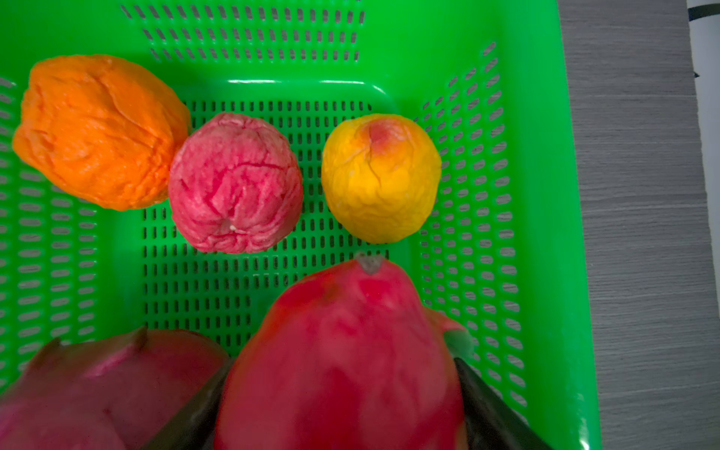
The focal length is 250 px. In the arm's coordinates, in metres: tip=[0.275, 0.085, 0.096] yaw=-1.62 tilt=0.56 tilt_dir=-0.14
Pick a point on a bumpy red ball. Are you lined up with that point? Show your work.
Bumpy red ball: at (235, 183)
Going straight down, the gripper lands at: (349, 370)
Gap right in the image ≈ -0.050 m
Gap up in the image ≈ 0.070 m
Image right, in the arm's axes = (cos(yaw), sin(yaw)) = (cos(-1.62), sin(-1.62)) = (-0.049, -0.999)
Image up, in the arm's axes = (-sin(yaw), cos(yaw)) = (0.999, -0.049)
Move = gap right · image right + gap up · image up = -0.050 · (-0.049, -0.999) + 0.070 · (0.999, -0.049) = (0.072, 0.047) m
Target = tip + move = (0.275, 0.085) + (0.072, 0.047) = (0.347, 0.132) m
Length of the move = √(0.072² + 0.047²) = 0.086 m
Lined up (within 0.02 m)? 0.086 ≥ 0.02, so no
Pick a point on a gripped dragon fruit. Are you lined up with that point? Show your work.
Gripped dragon fruit: at (342, 351)
Going straight down, the gripper lands at: (349, 370)
Gap right in the image ≈ -0.004 m
Gap up in the image ≈ 0.019 m
Image right, in the arm's axes = (cos(yaw), sin(yaw)) = (cos(-1.62), sin(-1.62)) = (-0.049, -0.999)
Image up, in the arm's axes = (-sin(yaw), cos(yaw)) = (0.999, -0.049)
Move = gap right · image right + gap up · image up = -0.004 · (-0.049, -0.999) + 0.019 · (0.999, -0.049) = (0.019, 0.003) m
Target = tip + move = (0.275, 0.085) + (0.019, 0.003) = (0.294, 0.088) m
Length of the move = √(0.019² + 0.003²) = 0.019 m
Lined up (within 0.02 m)? 0.019 < 0.02, so yes
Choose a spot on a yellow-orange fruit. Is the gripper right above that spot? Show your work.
Yellow-orange fruit: at (381, 177)
Going straight down, the gripper lands at: (349, 370)
Gap right in the image ≈ 0.015 m
Gap up in the image ≈ 0.073 m
Image right, in the arm's axes = (cos(yaw), sin(yaw)) = (cos(-1.62), sin(-1.62)) = (-0.049, -0.999)
Image up, in the arm's axes = (-sin(yaw), cos(yaw)) = (0.999, -0.049)
Move = gap right · image right + gap up · image up = 0.015 · (-0.049, -0.999) + 0.073 · (0.999, -0.049) = (0.072, -0.019) m
Target = tip + move = (0.275, 0.085) + (0.072, -0.019) = (0.347, 0.066) m
Length of the move = √(0.072² + (-0.019)²) = 0.074 m
Lined up (within 0.02 m)? 0.074 ≥ 0.02, so no
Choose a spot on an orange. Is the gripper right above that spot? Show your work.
Orange: at (101, 132)
Going straight down, the gripper lands at: (349, 370)
Gap right in the image ≈ -0.110 m
Gap up in the image ≈ 0.090 m
Image right, in the arm's axes = (cos(yaw), sin(yaw)) = (cos(-1.62), sin(-1.62)) = (-0.049, -0.999)
Image up, in the arm's axes = (-sin(yaw), cos(yaw)) = (0.999, -0.049)
Move = gap right · image right + gap up · image up = -0.110 · (-0.049, -0.999) + 0.090 · (0.999, -0.049) = (0.095, 0.105) m
Target = tip + move = (0.275, 0.085) + (0.095, 0.105) = (0.370, 0.190) m
Length of the move = √(0.095² + 0.105²) = 0.142 m
Lined up (within 0.02 m)? 0.142 ≥ 0.02, so no
